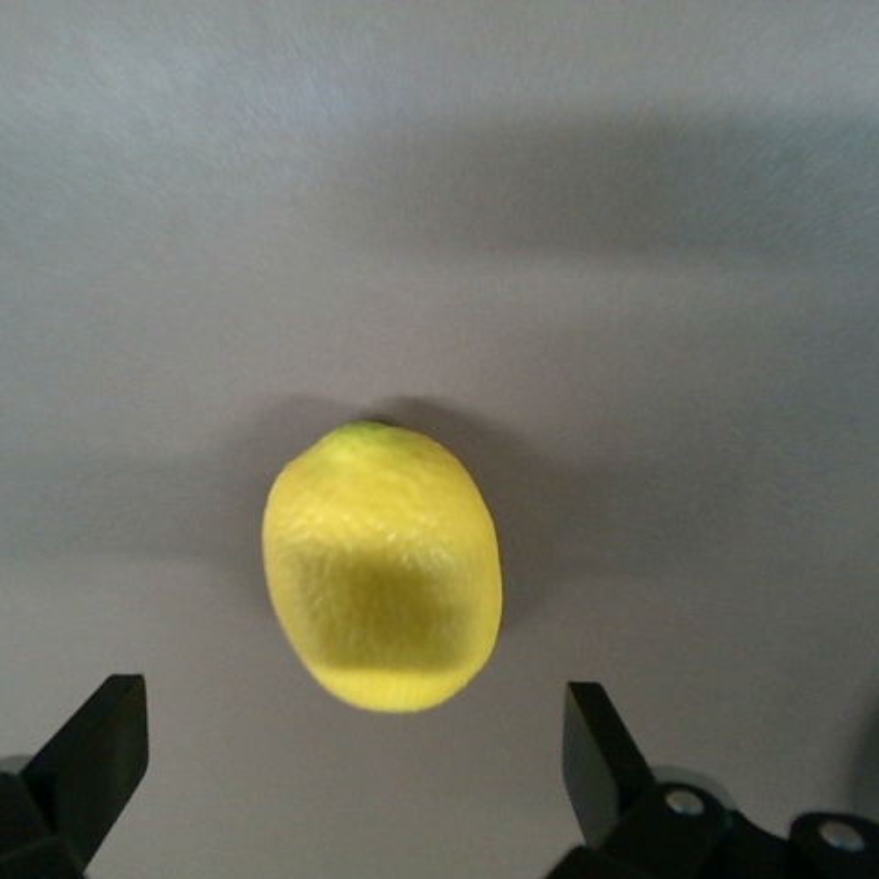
What move in the plane at right angles to the fingers makes the tool tip face the lemon at pixel (385, 566) head-on? A rough figure will do.
Answer: The offset is 1 centimeter right and 4 centimeters up.
